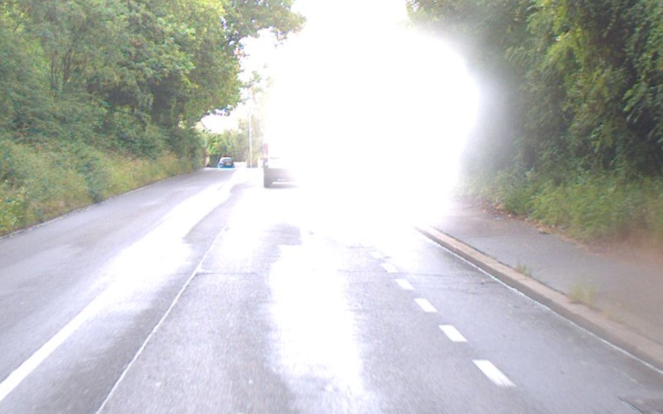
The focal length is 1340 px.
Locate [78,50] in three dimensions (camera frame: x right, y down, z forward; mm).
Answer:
(-8347, -4907, 43750)

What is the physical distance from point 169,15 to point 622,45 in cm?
4626

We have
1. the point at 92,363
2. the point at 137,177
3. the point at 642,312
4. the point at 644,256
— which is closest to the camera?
the point at 92,363

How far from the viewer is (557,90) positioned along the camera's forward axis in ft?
80.1

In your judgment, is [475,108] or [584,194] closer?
[584,194]

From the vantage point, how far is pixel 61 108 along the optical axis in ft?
136

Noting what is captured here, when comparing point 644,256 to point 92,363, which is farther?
point 644,256

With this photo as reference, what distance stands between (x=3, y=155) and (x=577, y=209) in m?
15.0

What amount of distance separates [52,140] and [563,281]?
27915mm

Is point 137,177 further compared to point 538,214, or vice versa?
point 137,177

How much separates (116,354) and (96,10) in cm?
3486

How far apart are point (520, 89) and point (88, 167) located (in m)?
15.5

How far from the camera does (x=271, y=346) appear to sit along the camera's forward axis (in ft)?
33.0

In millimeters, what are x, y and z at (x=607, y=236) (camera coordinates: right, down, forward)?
(3776, 379, 18378)

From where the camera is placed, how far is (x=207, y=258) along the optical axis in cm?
1767

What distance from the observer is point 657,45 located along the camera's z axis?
17.5m

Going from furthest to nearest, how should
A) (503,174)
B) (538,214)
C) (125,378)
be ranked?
(503,174)
(538,214)
(125,378)

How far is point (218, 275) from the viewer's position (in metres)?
15.3

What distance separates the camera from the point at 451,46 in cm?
2742

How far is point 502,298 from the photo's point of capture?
1339cm

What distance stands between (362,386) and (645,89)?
33.0ft

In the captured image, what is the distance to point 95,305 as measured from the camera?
504 inches

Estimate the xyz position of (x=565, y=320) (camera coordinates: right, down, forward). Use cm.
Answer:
(207, 95, 1196)
